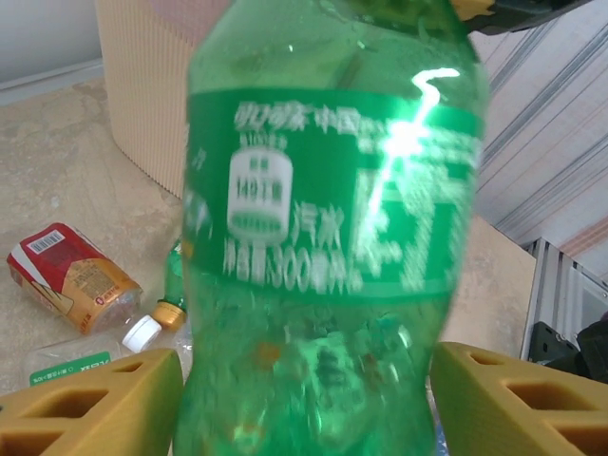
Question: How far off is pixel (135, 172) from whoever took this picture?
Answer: About 45.4 cm.

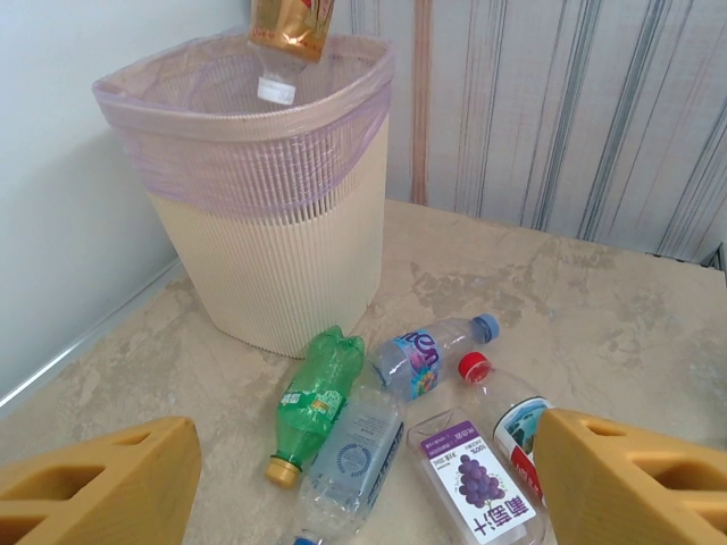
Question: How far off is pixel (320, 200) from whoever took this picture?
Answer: About 39.1 cm.

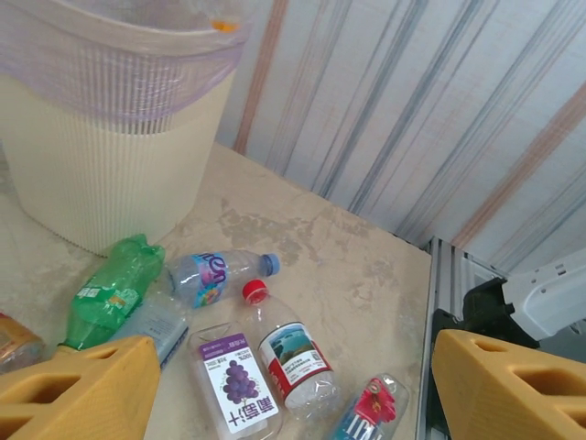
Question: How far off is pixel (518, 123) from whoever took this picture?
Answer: About 60.6 cm.

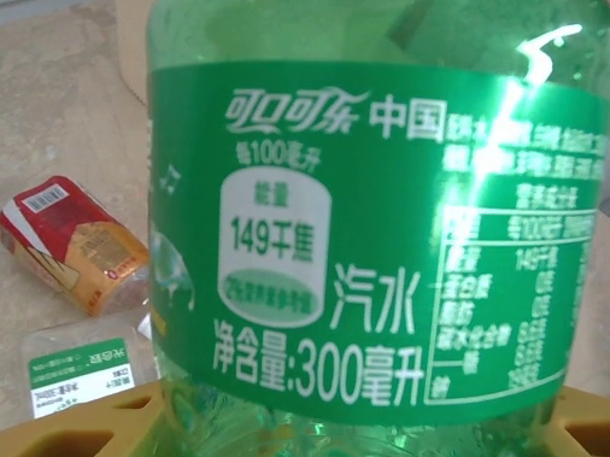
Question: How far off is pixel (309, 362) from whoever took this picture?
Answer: About 5.2 cm.

